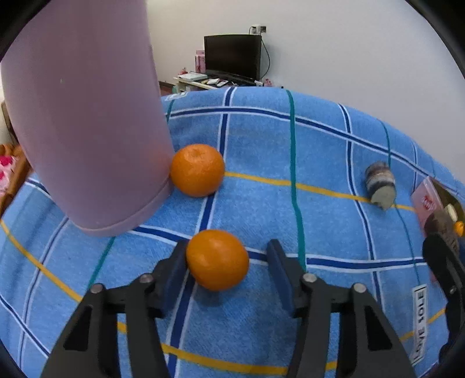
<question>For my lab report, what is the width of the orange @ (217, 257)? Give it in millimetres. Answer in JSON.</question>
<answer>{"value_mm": 34}</answer>
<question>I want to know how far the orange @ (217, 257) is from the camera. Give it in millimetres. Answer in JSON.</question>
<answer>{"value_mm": 92}</answer>
